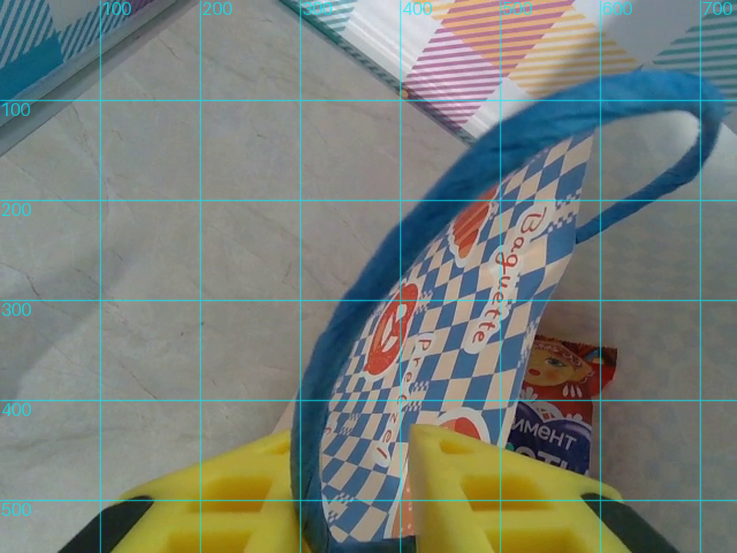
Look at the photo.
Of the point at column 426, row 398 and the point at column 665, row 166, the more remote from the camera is the point at column 665, row 166.
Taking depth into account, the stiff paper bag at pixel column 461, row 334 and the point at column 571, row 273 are 17 cm apart.
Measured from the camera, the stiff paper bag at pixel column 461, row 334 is 15 cm away.
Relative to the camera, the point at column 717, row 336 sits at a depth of 26 cm.
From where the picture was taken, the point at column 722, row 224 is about 21 cm away.
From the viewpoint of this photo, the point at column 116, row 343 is 32 cm away.
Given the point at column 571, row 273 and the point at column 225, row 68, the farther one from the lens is the point at column 225, row 68.
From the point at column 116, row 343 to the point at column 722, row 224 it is 37 cm.
